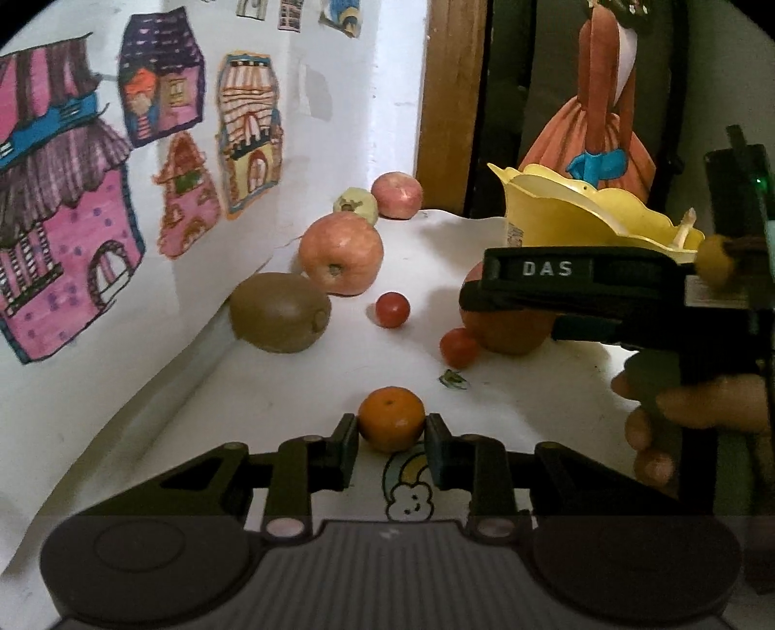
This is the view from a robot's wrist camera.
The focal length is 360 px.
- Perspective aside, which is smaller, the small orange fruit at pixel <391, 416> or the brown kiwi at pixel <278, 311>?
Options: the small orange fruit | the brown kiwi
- the small orange fruit
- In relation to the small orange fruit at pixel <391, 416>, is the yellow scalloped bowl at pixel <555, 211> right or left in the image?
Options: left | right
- right
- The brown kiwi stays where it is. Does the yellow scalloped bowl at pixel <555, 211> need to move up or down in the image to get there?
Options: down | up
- down
